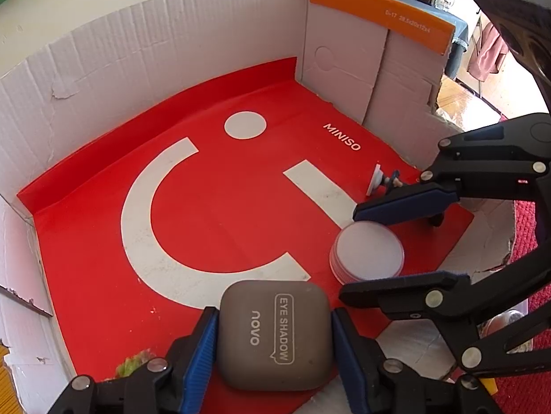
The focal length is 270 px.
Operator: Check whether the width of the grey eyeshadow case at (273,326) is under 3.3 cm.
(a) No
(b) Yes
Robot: a
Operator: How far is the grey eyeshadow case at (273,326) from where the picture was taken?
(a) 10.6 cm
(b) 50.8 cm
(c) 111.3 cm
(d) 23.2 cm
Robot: a
